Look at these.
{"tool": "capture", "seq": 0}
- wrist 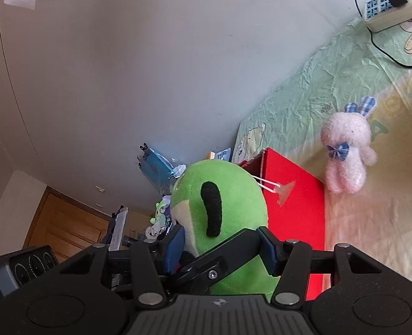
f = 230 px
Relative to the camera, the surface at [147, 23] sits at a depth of 23.2 inches.
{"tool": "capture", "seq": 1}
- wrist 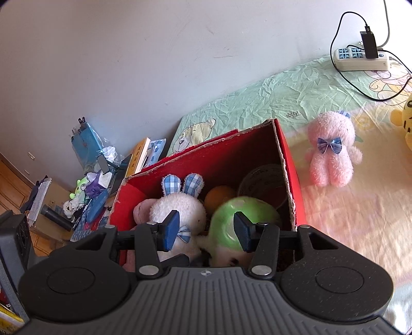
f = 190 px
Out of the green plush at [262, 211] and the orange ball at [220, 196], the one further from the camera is the orange ball.
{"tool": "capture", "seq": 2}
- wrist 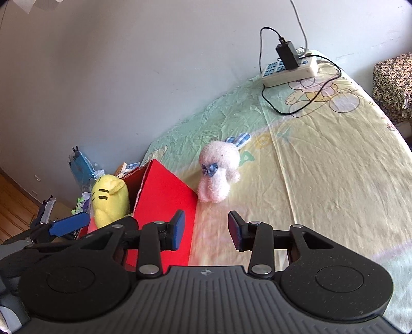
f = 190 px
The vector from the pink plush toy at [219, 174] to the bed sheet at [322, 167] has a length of 6.9 inches.
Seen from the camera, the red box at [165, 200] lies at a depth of 12.7 inches.
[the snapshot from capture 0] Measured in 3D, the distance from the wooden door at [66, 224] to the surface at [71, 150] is 57.4 inches.
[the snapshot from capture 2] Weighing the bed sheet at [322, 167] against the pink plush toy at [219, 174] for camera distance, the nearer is the bed sheet.
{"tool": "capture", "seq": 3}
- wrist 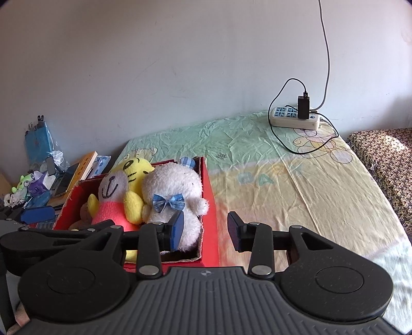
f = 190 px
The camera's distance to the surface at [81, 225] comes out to 12.1 inches.
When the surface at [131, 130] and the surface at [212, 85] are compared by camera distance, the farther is the surface at [131, 130].
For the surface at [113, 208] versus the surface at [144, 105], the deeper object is the surface at [144, 105].
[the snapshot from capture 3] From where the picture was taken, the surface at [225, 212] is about 15.1 inches away.
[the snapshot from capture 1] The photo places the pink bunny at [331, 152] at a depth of 9.3 inches.
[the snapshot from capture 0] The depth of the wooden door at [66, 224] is 93.1 inches.
